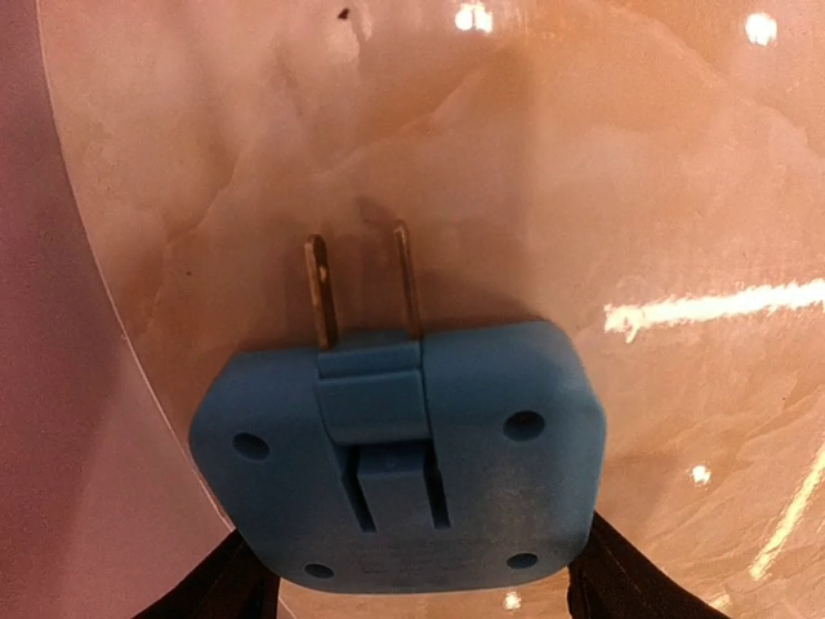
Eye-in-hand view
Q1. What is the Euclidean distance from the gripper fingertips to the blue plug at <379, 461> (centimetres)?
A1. 4.2

